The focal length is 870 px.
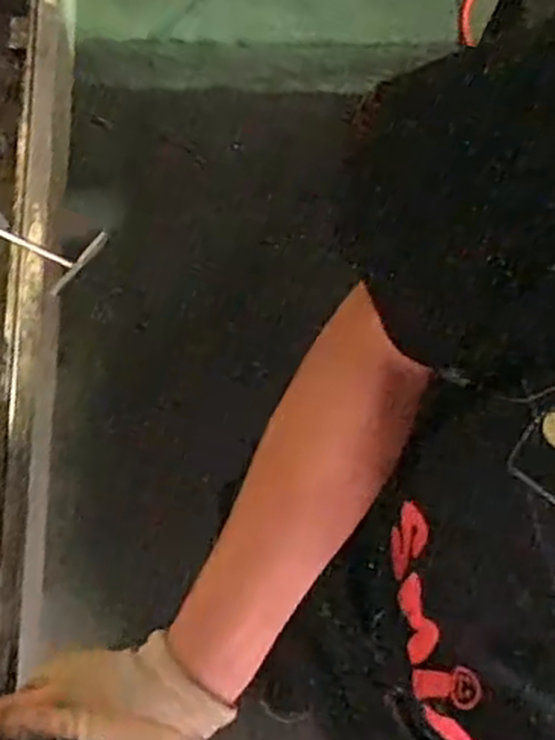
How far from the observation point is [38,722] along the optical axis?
1.455ft

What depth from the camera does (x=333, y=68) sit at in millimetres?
1729

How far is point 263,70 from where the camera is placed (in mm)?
1720

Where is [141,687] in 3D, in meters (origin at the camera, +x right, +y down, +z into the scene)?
(-0.073, 0.169, 0.461)

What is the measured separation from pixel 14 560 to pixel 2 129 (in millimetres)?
481

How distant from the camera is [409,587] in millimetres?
470

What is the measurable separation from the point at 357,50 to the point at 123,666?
1.474 metres

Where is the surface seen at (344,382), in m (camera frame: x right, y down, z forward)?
(0.036, 0.007, 0.475)

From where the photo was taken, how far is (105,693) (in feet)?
1.498

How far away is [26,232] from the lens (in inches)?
32.89

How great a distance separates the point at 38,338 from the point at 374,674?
0.422 metres

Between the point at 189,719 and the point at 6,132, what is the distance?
0.721 metres

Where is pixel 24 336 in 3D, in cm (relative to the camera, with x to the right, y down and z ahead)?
(-23.9, -3.1, 80.7)

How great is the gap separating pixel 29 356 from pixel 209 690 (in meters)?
0.437

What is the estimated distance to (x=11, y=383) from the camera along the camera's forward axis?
80.5cm

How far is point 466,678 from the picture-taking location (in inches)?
17.08

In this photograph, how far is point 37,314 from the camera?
2.654ft
